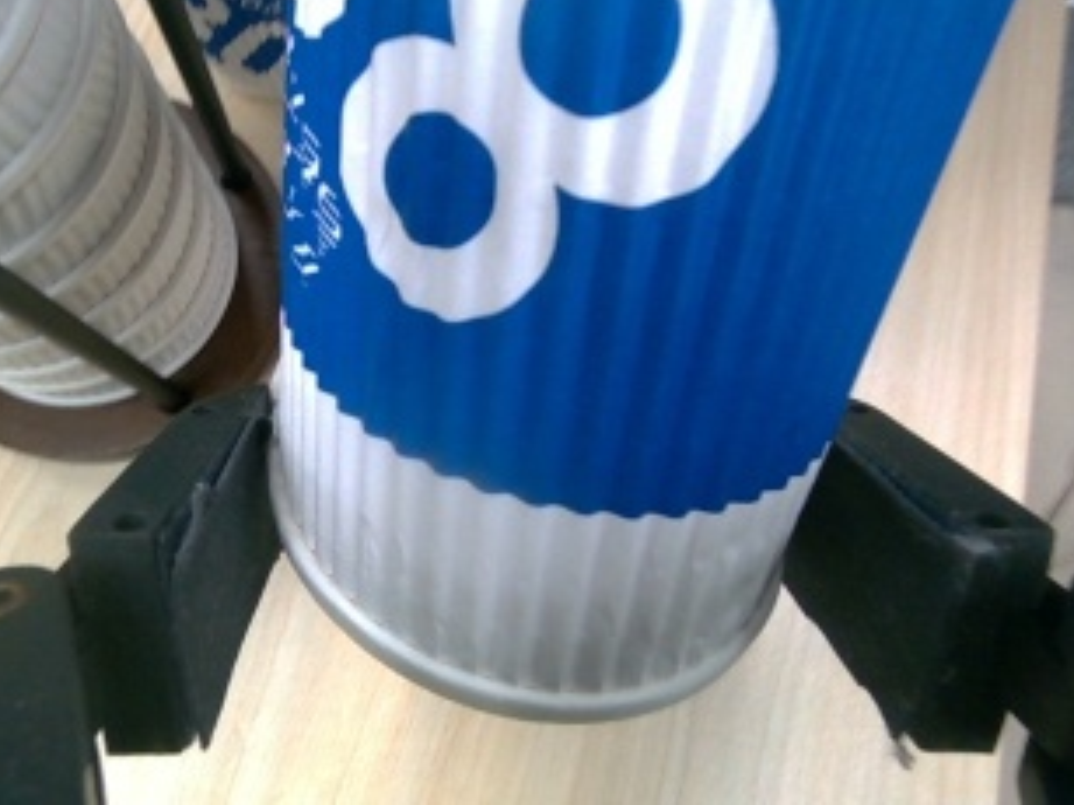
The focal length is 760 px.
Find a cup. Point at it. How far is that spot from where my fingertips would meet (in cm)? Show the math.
Where the fingertips would meet: pixel (514, 435), depth ≈ 11.4 cm
Cup: pixel (620, 152), depth ≈ 4.7 cm
Forward = object depth - fingertip depth = 4.7 - 11.4 = -6.7 cm
Right of the fingertips ≈ 0.1 cm
Down from the fingertips ≈ -2.2 cm
Straight-line distance = √(forward² + right² + down²) = √((-6.7)² + 0.1² + (-2.2)²) = 7.1 cm
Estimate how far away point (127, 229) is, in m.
0.14
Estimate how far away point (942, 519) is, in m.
0.07
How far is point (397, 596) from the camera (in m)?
0.07
